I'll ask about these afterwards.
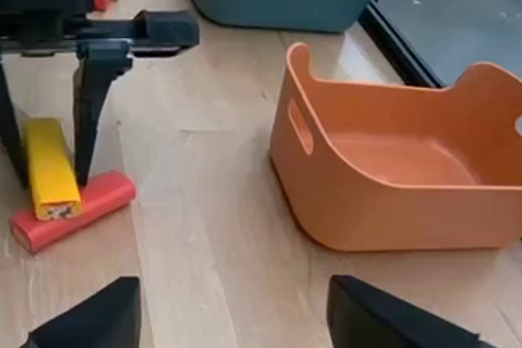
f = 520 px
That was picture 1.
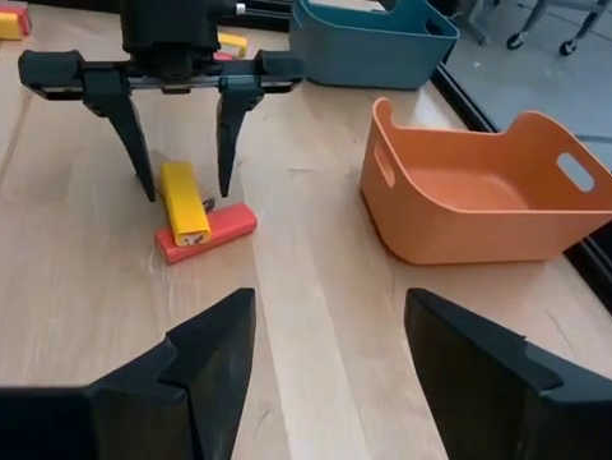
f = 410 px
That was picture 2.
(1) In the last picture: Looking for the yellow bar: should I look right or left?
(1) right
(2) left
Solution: 2
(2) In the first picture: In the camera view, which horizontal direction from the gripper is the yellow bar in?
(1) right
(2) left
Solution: 2
